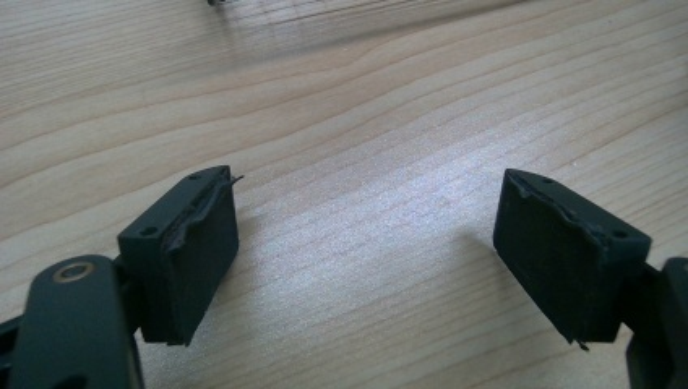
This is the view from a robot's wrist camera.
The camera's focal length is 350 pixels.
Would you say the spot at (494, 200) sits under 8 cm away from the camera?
No

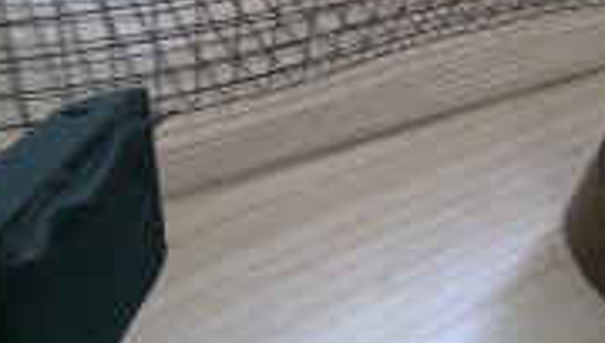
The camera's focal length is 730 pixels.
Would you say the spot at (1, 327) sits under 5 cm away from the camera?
No

